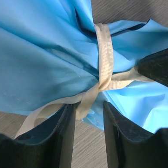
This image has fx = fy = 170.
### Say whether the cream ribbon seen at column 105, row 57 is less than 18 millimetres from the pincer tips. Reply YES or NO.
NO

